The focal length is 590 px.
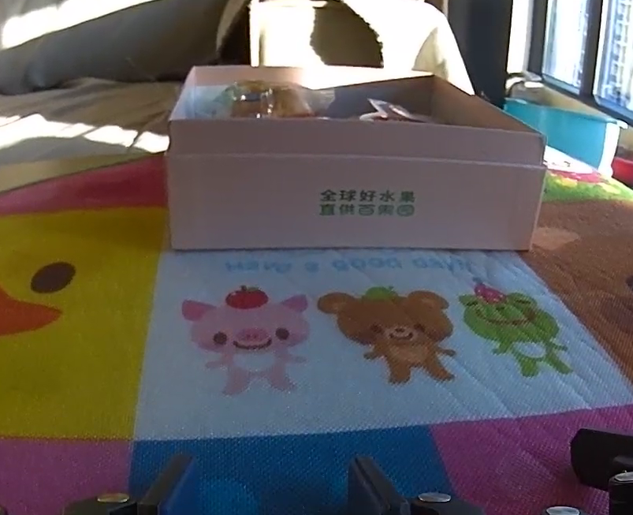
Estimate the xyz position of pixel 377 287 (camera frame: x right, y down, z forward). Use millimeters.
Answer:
(29, 14, 280)

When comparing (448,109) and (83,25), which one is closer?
(448,109)

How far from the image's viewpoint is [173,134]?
277mm

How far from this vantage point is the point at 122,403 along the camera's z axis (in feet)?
0.643

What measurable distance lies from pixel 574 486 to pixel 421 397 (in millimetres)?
65

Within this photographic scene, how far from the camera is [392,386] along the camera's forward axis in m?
0.213

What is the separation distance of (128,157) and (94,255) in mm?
187

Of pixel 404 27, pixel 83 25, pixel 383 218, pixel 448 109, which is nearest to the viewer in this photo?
pixel 383 218

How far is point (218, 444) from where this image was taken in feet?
0.596

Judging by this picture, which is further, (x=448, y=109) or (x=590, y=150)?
(x=590, y=150)

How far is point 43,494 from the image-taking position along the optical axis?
15.3cm

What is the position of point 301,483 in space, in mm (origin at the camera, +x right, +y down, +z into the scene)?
(-4, 68, 169)

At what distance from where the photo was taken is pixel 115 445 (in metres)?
0.176

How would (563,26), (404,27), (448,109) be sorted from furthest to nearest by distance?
(563,26) > (404,27) > (448,109)

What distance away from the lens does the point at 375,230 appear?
1.020 ft

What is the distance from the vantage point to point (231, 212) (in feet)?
0.976

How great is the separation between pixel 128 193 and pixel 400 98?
226mm

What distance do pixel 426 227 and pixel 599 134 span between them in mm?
1263

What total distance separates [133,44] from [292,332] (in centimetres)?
118.3

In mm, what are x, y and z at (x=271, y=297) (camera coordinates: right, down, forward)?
(-20, 18, 268)

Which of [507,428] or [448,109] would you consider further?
[448,109]

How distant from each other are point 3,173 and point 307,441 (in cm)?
41.1

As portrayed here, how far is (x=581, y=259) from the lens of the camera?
1.047 ft
